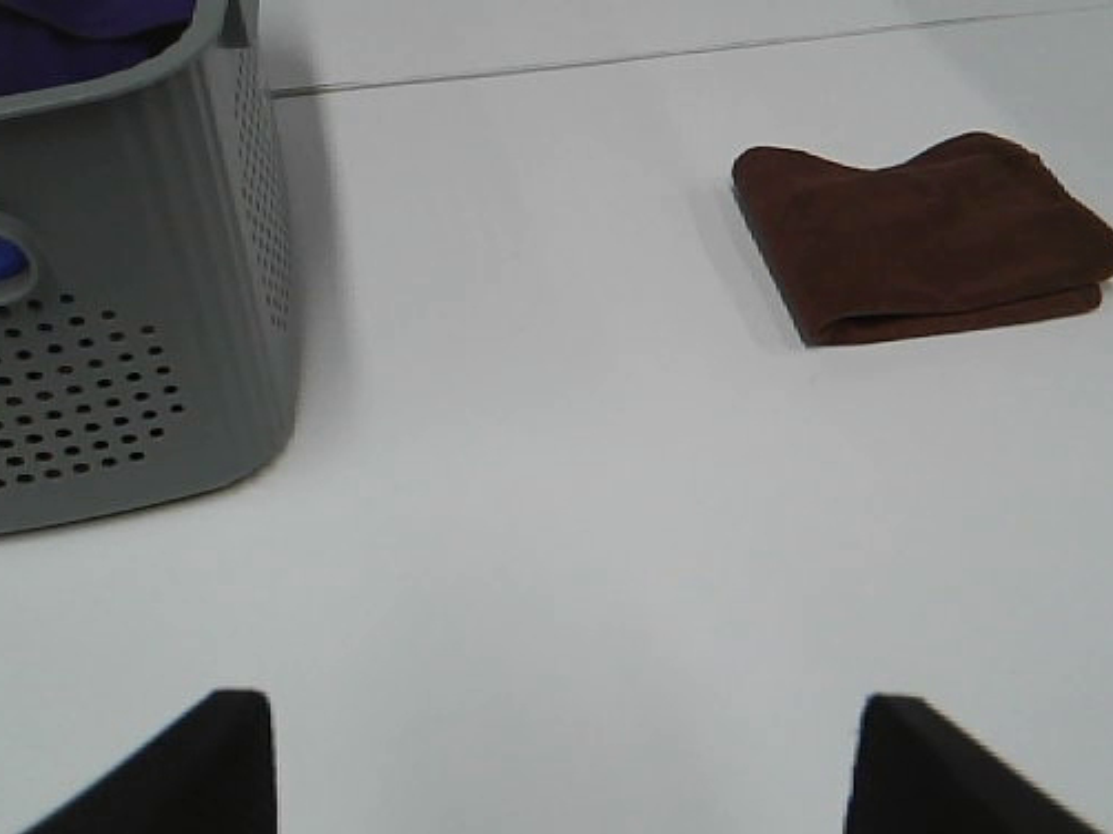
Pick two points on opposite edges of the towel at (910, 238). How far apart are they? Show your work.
Real size ~ 17.7 cm
Opposite edges: (759, 249), (1106, 225)
Size in the image = sqrt((1106 - 759)**2 + (249 - 225)**2) = 348 px
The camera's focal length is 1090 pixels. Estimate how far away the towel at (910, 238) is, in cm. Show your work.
Depth = focal length * real size / size in the image = 1090 * 17.7 / 348 = 55.4 cm
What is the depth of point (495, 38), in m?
0.73
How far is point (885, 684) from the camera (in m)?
0.41
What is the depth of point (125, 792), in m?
0.09
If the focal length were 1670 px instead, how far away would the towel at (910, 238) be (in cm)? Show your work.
Depth = focal length * real size / size in the image = 1670 * 17.7 / 348 = 84.9 cm
